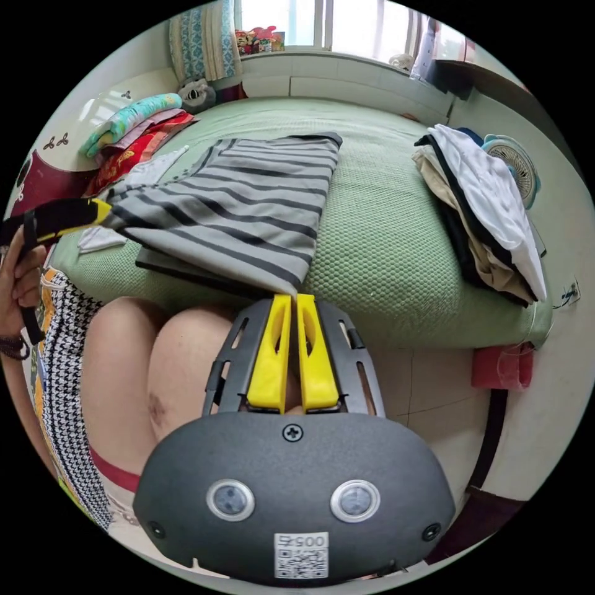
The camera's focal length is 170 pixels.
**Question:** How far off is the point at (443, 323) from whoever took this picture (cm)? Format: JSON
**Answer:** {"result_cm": 22.9}

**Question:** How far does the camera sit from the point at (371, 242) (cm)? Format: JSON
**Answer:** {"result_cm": 23.3}

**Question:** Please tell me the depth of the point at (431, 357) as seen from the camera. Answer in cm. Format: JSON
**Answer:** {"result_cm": 66.7}

